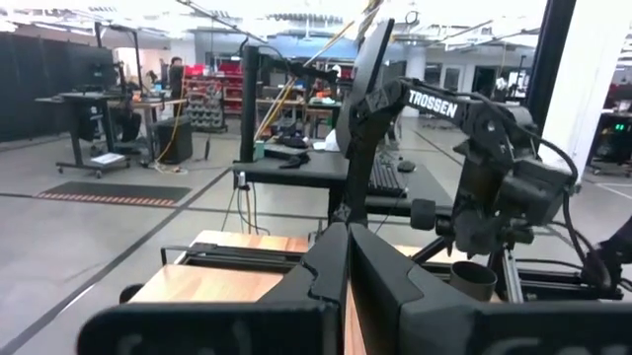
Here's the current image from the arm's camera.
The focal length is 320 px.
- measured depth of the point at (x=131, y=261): 2.19 metres
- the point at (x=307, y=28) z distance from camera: 4.37 metres
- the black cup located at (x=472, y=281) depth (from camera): 0.60 metres
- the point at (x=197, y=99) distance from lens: 4.84 metres
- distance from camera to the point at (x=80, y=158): 3.79 metres
